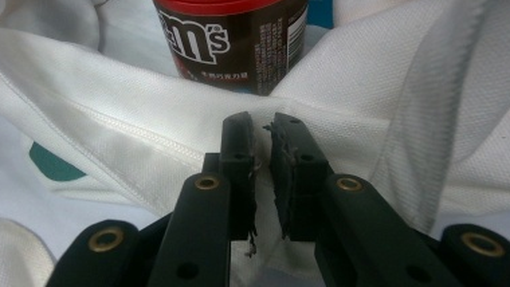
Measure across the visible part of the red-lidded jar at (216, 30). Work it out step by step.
Real size ~ 5.5 cm
Edge pixels: (164, 30), (303, 30)
Size in pixels = 303 - 164 = 139 px
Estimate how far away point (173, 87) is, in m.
0.11
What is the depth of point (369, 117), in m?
0.10
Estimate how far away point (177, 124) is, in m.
0.12
